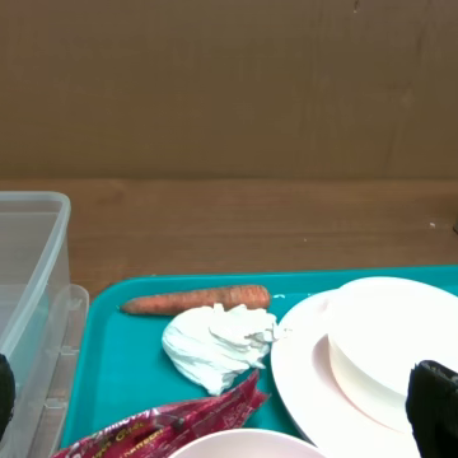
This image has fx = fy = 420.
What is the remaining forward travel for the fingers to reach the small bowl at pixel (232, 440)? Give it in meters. 0.071
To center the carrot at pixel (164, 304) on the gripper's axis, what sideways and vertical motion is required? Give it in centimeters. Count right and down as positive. -4.0, 13.7
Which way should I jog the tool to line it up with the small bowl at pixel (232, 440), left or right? right
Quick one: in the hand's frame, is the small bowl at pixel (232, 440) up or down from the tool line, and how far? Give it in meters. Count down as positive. 0.117
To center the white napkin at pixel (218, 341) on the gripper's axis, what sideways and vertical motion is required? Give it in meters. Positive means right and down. 0.005, 0.123
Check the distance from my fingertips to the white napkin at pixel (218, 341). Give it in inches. 7.7
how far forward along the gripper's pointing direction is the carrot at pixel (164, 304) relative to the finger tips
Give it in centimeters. 21.5
